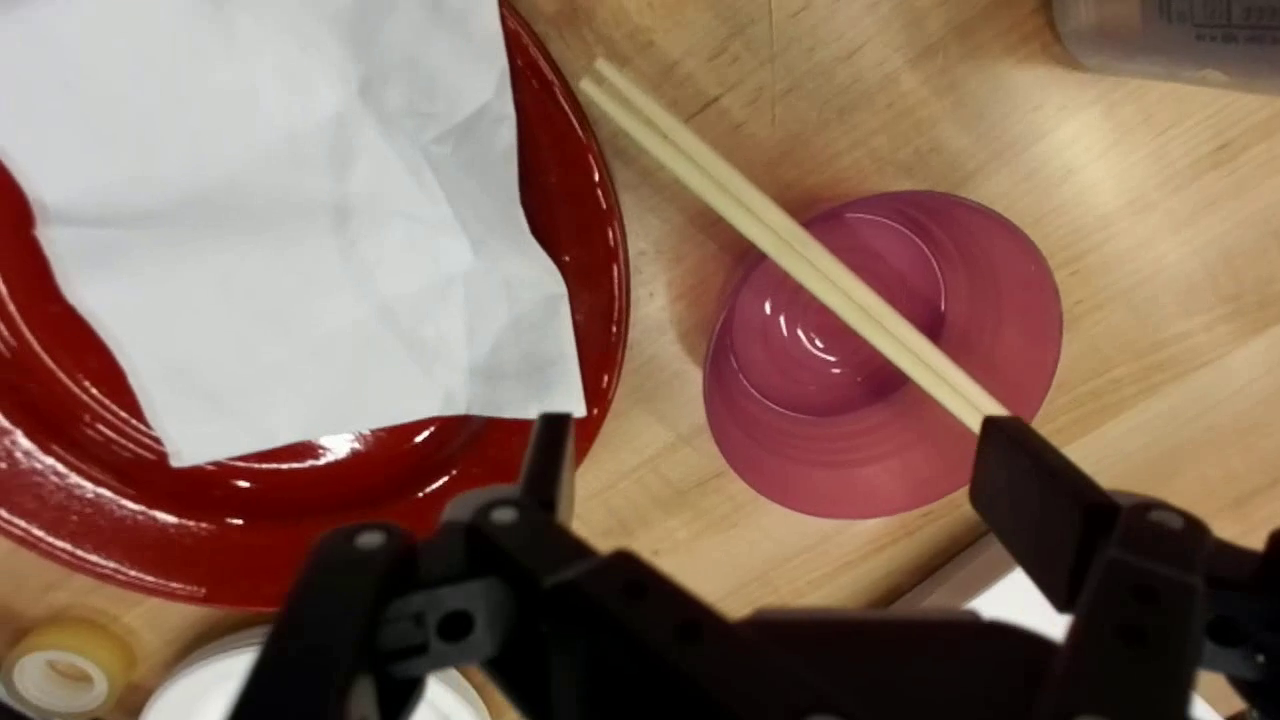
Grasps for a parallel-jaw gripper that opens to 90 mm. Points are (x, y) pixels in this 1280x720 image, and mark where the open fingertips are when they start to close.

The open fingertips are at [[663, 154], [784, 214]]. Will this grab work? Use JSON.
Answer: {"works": false, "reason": "too_narrow"}

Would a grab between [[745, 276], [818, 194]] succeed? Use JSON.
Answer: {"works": true}

